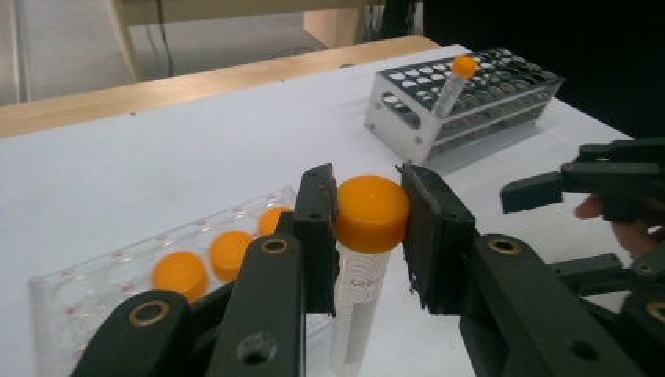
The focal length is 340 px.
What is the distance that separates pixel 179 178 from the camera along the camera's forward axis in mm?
333

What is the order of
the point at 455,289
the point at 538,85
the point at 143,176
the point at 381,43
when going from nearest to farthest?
1. the point at 455,289
2. the point at 143,176
3. the point at 538,85
4. the point at 381,43

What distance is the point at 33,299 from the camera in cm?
16.7

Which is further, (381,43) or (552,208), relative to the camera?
(381,43)

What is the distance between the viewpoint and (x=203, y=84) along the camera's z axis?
490 mm

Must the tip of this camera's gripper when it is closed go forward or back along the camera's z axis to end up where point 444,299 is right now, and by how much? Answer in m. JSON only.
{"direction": "back", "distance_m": 0.029}

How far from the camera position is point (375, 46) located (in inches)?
25.99

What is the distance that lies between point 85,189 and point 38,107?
19.3 centimetres

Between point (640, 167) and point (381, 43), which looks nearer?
point (640, 167)

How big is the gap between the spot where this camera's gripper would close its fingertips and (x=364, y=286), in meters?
0.027

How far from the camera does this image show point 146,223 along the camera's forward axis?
0.291 metres

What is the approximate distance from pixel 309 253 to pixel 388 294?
0.214m

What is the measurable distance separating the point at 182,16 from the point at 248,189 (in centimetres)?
134.4

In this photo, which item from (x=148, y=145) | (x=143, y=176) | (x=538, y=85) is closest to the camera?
(x=143, y=176)

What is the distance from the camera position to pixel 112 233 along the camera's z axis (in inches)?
11.01

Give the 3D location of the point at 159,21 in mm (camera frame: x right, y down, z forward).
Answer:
(-673, -652, 1324)

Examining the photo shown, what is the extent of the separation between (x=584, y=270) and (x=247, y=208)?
0.197 metres

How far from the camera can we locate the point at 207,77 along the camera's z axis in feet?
1.652

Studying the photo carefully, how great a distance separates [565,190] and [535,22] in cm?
110.5

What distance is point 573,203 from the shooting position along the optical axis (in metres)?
0.380

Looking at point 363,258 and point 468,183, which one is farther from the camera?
point 468,183

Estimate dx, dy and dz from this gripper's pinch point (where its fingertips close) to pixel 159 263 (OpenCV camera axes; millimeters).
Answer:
(-81, 24, 25)

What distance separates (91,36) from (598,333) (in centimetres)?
248.5

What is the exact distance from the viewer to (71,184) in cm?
31.0

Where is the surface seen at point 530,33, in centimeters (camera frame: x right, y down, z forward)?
(64.9, -49.8, 109.3)

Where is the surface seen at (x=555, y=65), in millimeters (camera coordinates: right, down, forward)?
(702, -380, 1049)

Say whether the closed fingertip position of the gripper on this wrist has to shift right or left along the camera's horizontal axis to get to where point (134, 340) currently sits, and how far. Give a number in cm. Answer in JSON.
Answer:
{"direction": "left", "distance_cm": 4.1}
